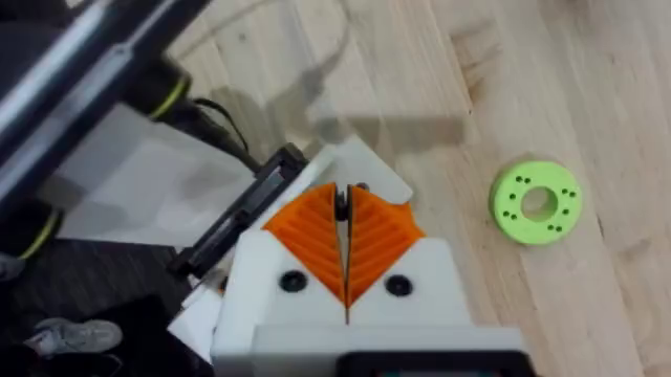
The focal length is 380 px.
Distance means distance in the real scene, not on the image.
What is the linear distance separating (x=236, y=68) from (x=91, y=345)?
120.9 cm

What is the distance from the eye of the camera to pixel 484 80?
396 mm

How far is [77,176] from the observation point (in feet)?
0.434

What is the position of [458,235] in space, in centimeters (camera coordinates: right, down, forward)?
(13.0, 5.7, 42.1)

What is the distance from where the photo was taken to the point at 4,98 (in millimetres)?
102

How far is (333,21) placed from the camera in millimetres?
393

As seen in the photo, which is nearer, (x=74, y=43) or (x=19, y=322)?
(x=74, y=43)

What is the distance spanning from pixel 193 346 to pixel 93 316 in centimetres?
134.7

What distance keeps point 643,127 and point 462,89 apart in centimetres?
19.3

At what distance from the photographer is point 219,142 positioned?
23.8 cm

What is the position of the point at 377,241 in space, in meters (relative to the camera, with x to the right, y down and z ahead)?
(0.016, 0.024, 0.159)

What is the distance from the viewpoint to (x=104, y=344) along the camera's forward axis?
1207 mm

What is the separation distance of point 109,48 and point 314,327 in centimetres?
9.5

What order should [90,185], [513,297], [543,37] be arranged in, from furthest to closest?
[513,297], [543,37], [90,185]

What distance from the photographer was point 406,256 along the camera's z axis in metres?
0.146

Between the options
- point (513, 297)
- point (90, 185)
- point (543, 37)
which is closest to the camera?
point (90, 185)

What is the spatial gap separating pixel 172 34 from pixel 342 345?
100 millimetres

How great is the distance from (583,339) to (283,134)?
41.0 cm

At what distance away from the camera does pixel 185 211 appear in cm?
19.1

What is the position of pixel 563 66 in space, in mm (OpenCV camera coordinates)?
(229, -120, 392)

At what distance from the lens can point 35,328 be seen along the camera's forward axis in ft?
3.973

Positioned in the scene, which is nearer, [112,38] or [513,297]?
[112,38]

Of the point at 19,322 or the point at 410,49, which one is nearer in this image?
the point at 410,49
